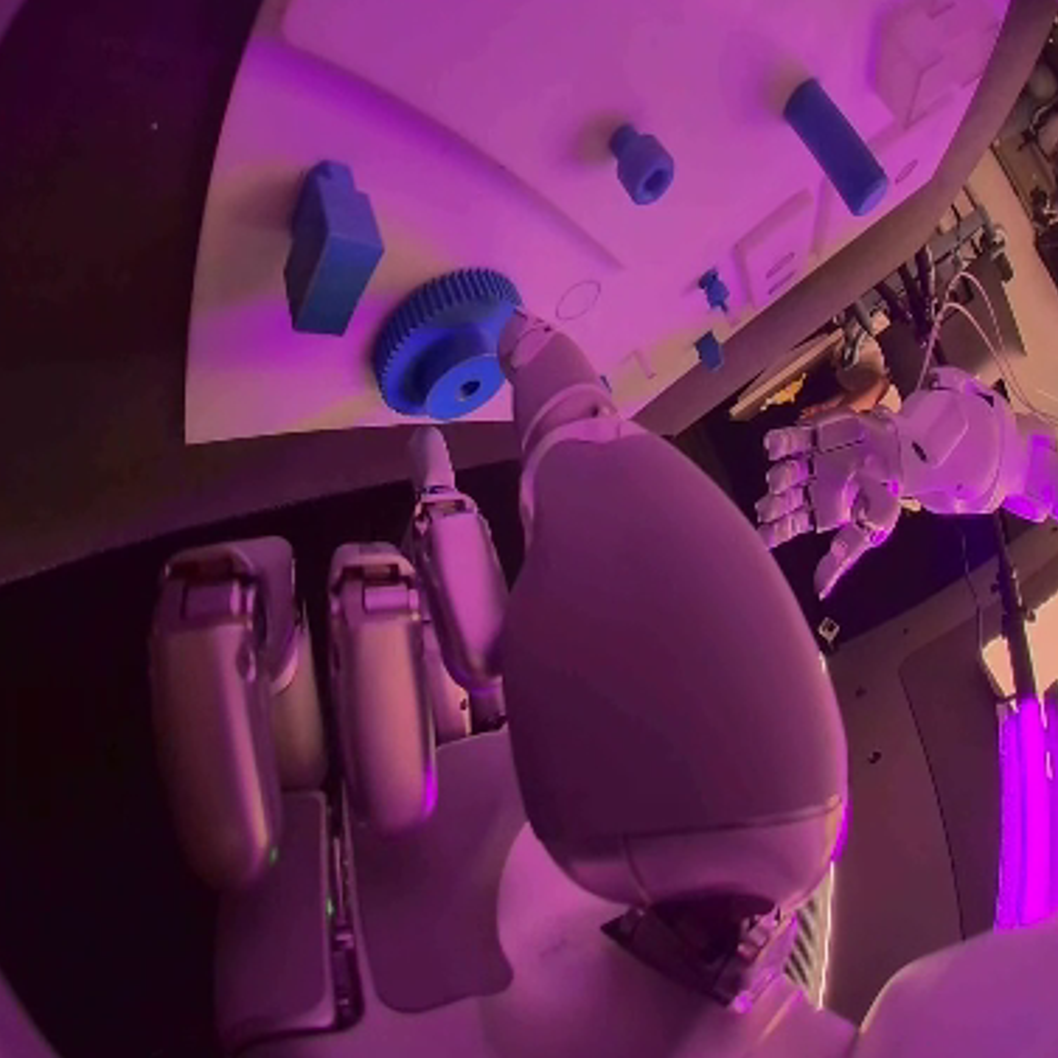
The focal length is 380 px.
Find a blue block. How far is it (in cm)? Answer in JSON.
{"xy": [335, 253], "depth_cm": 5.6}
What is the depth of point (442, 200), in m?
0.086
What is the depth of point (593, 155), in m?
0.082
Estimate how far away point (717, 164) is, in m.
0.102
